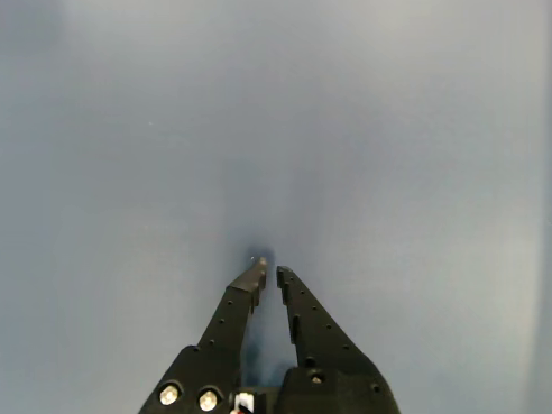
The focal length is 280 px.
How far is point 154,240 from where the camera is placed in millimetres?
147

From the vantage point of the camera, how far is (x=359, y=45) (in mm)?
155

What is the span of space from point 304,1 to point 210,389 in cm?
18.4

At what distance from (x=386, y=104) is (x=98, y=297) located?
191 millimetres

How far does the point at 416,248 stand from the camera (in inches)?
6.29

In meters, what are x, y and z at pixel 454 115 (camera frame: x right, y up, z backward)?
(0.099, 0.051, -0.160)

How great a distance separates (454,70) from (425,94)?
0.071ft

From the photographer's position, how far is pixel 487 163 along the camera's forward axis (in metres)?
0.16

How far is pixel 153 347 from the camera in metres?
0.15

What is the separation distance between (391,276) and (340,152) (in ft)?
0.25

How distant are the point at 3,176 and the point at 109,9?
10.7 centimetres

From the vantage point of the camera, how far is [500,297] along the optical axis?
166 millimetres

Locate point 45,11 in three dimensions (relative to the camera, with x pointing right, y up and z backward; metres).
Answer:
(-0.125, 0.106, -0.140)

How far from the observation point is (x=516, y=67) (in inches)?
6.44

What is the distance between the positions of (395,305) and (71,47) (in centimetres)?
22.9

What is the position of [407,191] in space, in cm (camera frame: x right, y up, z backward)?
(7.3, 0.8, -15.9)

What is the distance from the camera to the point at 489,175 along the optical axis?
0.16 m

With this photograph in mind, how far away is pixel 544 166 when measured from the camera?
166mm
